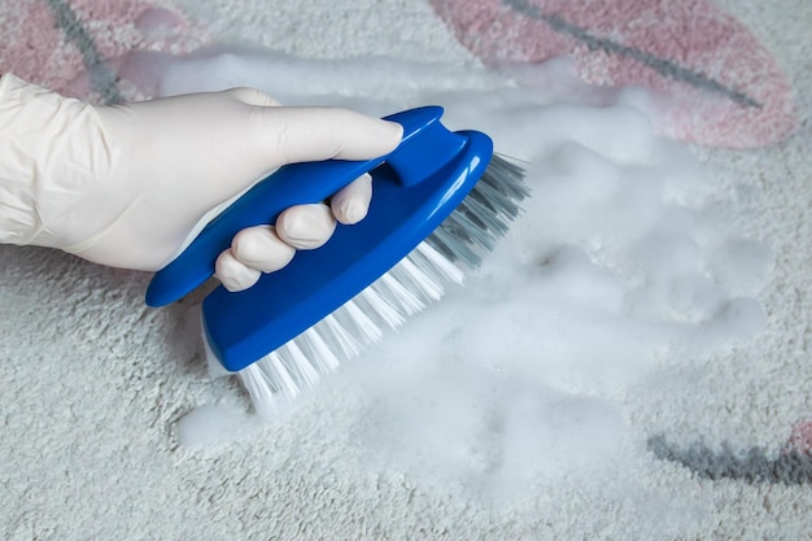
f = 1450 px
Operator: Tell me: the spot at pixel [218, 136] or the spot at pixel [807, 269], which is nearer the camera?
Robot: the spot at pixel [218, 136]
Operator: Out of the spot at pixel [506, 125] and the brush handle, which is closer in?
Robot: the brush handle
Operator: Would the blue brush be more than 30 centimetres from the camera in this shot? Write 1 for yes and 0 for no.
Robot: 1
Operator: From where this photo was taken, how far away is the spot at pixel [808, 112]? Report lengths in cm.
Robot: 71.9 centimetres
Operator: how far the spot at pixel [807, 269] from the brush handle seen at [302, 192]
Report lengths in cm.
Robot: 24.2 centimetres
